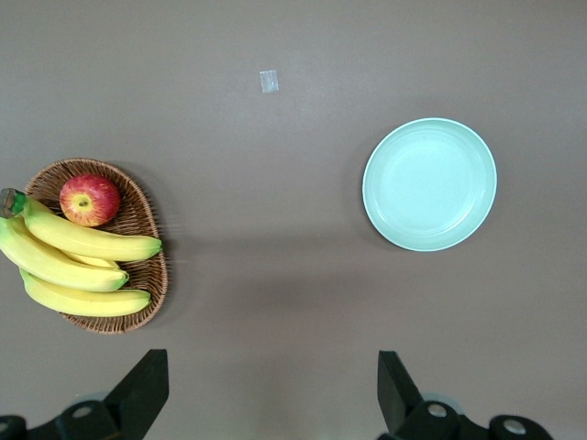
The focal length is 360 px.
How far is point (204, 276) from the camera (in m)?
0.570
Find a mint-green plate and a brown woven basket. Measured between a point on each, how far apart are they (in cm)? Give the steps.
Mint-green plate: pixel (431, 174), depth ≈ 53.2 cm
Brown woven basket: pixel (133, 220), depth ≈ 54.3 cm
Gap in the image plane ≈ 45.8 cm
Depth gap = 54.3 - 53.2 = 1.1 cm
Straight-line distance = √(gap in the image plane² + depth gap²) = √(45.8² + 1.1²) = 45.8 cm
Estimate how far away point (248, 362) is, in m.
0.599
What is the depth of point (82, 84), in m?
0.516
